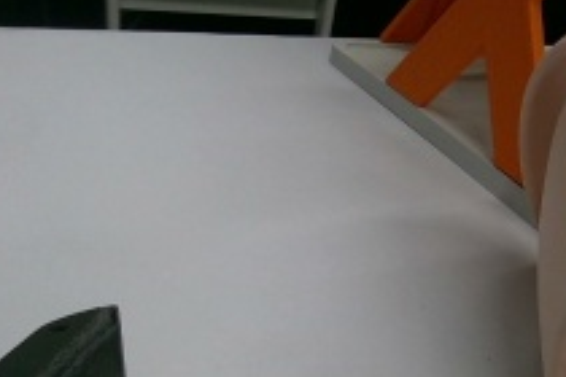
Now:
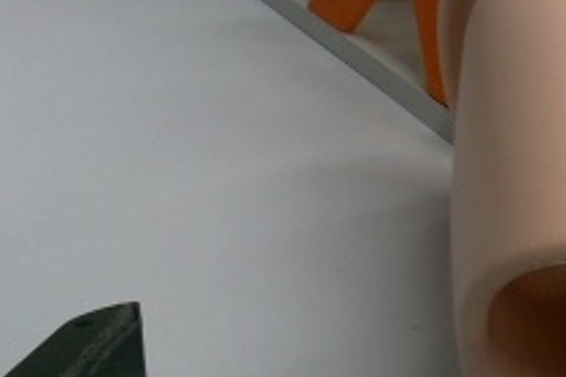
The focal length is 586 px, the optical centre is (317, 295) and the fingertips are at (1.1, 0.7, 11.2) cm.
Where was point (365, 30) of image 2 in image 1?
[437, 106]
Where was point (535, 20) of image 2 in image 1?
out of view
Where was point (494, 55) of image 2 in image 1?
out of view
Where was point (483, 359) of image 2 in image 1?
out of view
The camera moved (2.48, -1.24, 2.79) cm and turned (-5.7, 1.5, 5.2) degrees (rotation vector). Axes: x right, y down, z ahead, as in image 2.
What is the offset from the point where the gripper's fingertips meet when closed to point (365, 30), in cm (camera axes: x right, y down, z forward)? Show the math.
Match in image 1: (437, 106)
Lens distortion: small
Corrected for the turn = (437, 106) rotated by (5.7, -1.5, -5.2) degrees = (405, 30)
Shift in x = 405 − 365 = 40 px
Pixels from centre = 405 − 317 = 88 px
Depth = (focal length × move right − pixels from centre × move ahead) ÷ shift = (586 × 2.48 − 88 × 2.79) ÷ 40 = (1453.28 − 245.52) ÷ 40 = 1207.76 ÷ 40 = 30.2 cm
Right of the camera = (x − centre x) × depth ÷ focal length = (365 − 317) × 30.2 ÷ 586 = 2.5 cm
Down from the camera = (y − centre y) × depth ÷ focal length = (30 − 295) × 30.2 ÷ 586 = -13.7 cm
Offset = (right, down, depth) − fingertips = (2.5, -13.7, 30.2) − (1.1, 0.7, 11.2) = (1.4, -14.4, 19.0) cm
Between the fingers? no
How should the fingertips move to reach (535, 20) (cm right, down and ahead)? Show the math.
Match in image 1: out of view, so can't triangulate
Estimated depth ≈ 12.4 cm
Right of the camera = (x − centre x) × depth ÷ focal length = (535 − 317) × 12.4 ÷ 586 = 4.6 cm
Down from the camera = (y − centre y) × depth ÷ focal length = (20 − 295) × 12.4 ÷ 586 = -5.8 cm
Offset = (right, down, depth) − fingertips = (4.6, -5.8, 12.4) − (1.1, 0.7, 11.2) = (3.5, -6.5, 1.2) cm
Between the fingers? no
